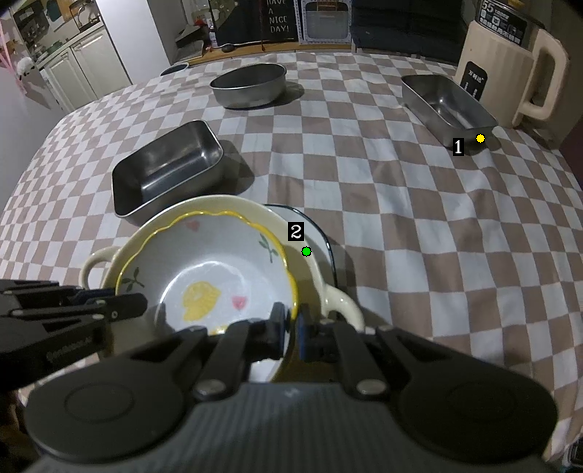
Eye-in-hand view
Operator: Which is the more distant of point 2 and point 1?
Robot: Point 1
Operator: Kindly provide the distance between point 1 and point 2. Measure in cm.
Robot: 31.6 cm
